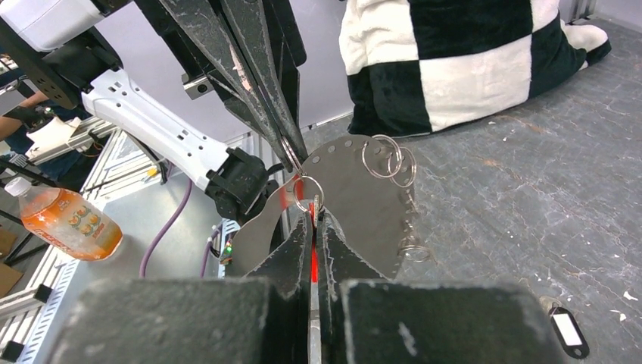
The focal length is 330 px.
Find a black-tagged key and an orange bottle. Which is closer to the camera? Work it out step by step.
Black-tagged key: at (566, 331), depth ≈ 32.6 cm
Orange bottle: at (69, 223), depth ≈ 57.9 cm
Comparison: 32.6 < 57.9
Answer: black-tagged key
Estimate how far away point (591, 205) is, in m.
0.406
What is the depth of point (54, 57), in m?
0.393
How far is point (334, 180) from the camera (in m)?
0.158
